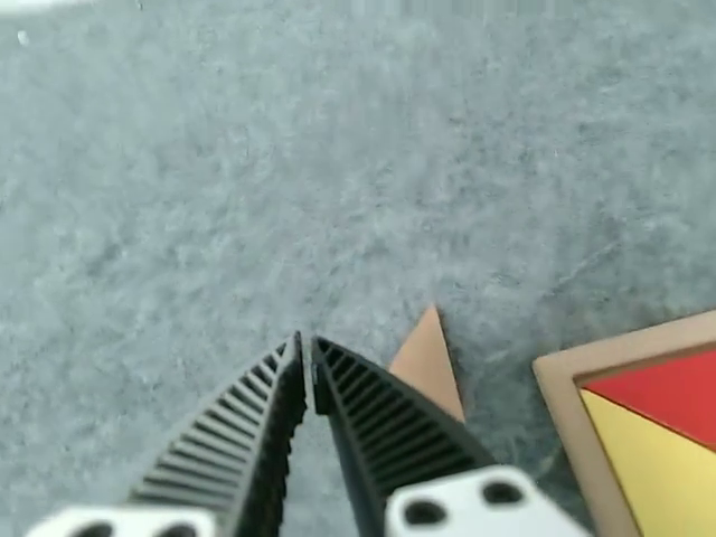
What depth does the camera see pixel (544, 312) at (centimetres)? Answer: ~20.0 cm
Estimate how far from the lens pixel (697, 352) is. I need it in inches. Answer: ~6.8 in
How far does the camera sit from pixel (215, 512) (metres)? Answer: ~0.075 m
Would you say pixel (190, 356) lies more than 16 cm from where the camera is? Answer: yes
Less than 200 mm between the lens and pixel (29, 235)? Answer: no
